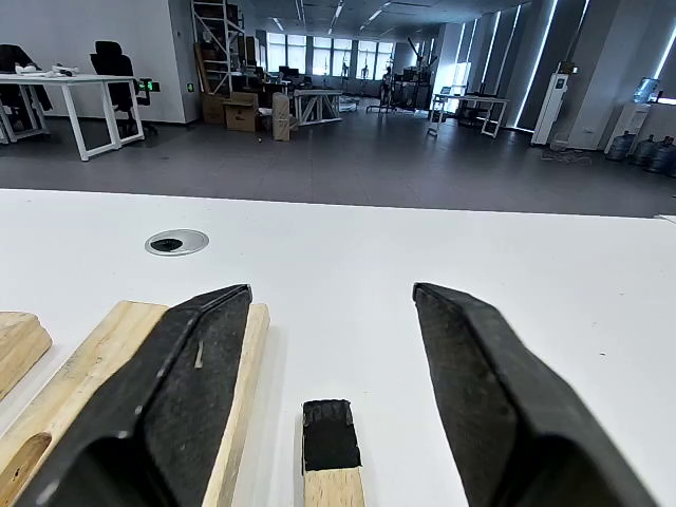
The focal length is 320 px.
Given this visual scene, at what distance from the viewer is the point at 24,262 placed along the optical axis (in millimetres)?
281

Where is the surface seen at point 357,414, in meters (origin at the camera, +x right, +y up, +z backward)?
(0.013, -0.078, -0.178)

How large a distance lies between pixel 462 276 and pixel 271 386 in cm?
21.2

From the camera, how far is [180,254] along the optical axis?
0.310 m

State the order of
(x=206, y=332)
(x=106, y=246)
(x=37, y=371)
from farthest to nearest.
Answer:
(x=106, y=246)
(x=37, y=371)
(x=206, y=332)

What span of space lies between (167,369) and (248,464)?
0.120 m

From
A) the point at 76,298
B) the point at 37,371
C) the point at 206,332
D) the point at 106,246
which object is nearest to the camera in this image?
the point at 206,332

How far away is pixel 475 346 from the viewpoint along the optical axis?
63 mm

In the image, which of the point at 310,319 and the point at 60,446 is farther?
the point at 310,319

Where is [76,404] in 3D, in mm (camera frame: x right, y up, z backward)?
(-121, -61, -150)

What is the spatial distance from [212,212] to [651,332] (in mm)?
450

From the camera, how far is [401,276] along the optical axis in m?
0.305

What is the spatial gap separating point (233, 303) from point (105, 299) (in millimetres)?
219

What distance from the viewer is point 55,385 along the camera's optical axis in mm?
156

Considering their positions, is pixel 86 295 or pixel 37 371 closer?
pixel 37 371

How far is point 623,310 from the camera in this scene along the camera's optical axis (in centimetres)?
28.5

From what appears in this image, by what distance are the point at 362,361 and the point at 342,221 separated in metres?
0.231

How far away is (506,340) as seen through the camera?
0.207 feet

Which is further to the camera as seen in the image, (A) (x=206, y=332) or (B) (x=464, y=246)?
(B) (x=464, y=246)

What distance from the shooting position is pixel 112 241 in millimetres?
323

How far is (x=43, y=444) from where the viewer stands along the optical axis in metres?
0.140

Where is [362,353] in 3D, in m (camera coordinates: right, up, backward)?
(0.019, -0.054, -0.217)
